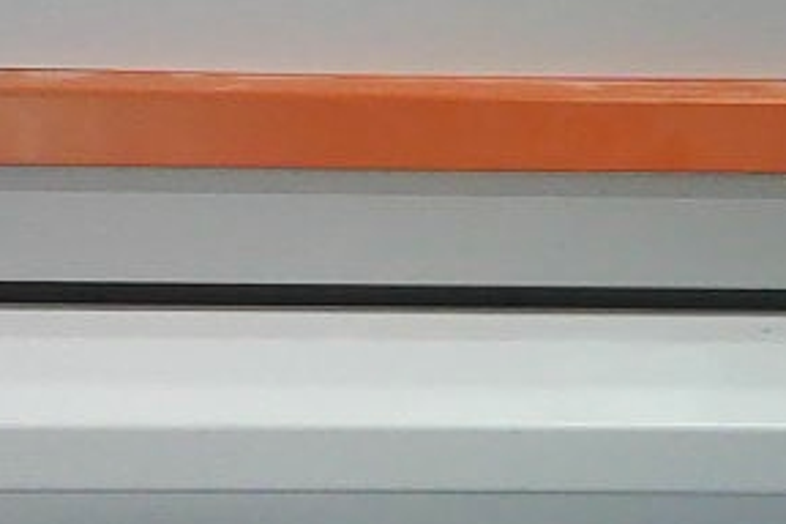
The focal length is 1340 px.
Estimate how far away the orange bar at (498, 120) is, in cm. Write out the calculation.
Actual span ≈ 2.5 cm
Opposite edges: (498, 169), (499, 76)
Span in the image = √((499 - 498)² + (169 - 76)²) = 93 px
Depth = focal length · actual span / span in the image = 1340 · 2.5 / 93 = 36.0 cm
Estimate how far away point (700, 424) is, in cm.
34.8
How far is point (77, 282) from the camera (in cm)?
39.3
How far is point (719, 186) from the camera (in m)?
0.379
